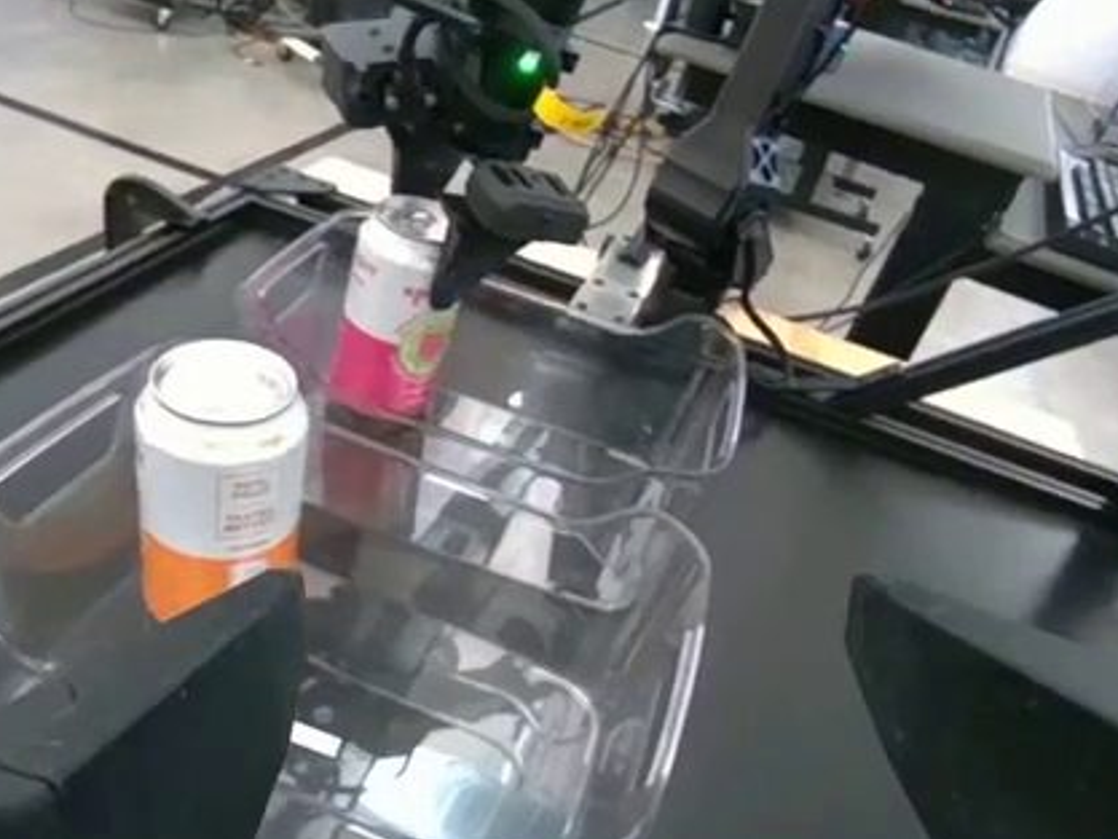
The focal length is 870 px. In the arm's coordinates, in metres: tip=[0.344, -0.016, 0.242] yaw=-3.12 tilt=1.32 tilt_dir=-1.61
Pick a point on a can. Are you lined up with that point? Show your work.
Can: at (390, 320)
Spot straight below the gripper: below the picture
Offset right in the picture ≈ -0.047 m
Offset up in the picture ≈ 0.371 m
Picture right, in the arm's axes = (cos(yaw), sin(yaw)) = (cos(-3.12), sin(-3.12)) = (-1.000, -0.022)
Picture up, in the arm's axes = (-sin(yaw), cos(yaw)) = (0.022, -1.000)
Move = offset right × picture right + offset up × picture up = -0.047 × (-1.000, -0.022) + 0.371 × (0.022, -1.000) = (0.055, -0.370) m
Target = tip + move = (0.344, -0.016) + (0.055, -0.370) = (0.399, -0.386) m
Distance to move = √(0.055² + (-0.370)²) = 0.374 m
Lined up (within 0.02 m)? 0.374 ≥ 0.02, so no
